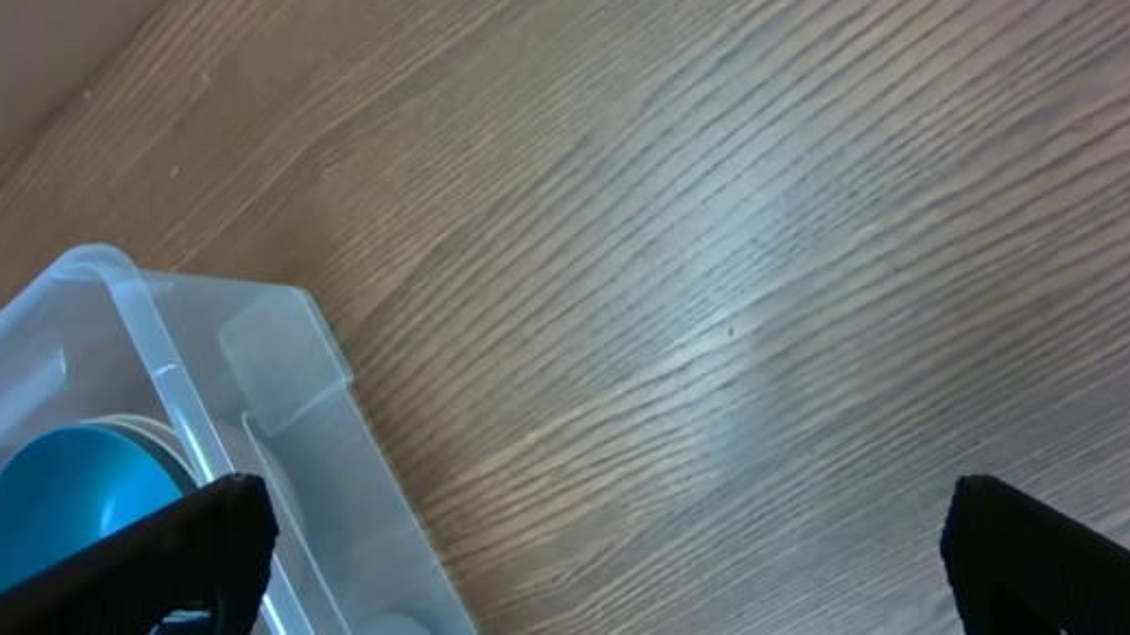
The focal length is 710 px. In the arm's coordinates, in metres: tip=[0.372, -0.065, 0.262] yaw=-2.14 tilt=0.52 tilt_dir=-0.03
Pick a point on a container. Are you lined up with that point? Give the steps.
Container: at (112, 361)
Where the gripper would land: (752, 333)
Offset right in the picture ≈ -0.323 m
Offset up in the picture ≈ -0.019 m
Picture right, in the arm's axes = (cos(yaw), sin(yaw)) = (cos(-2.14), sin(-2.14)) = (-0.539, -0.842)
Picture up, in the arm's axes = (-sin(yaw), cos(yaw)) = (0.842, -0.539)
Move = offset right × picture right + offset up × picture up = -0.323 × (-0.539, -0.842) + (-0.019) × (0.842, -0.539) = (0.158, 0.282) m
Target = tip + move = (0.372, -0.065) + (0.158, 0.282) = (0.530, 0.217) m
Length of the move = √(0.158² + 0.282²) = 0.323 m
Lined up (within 0.02 m)? 0.323 ≥ 0.02, so no
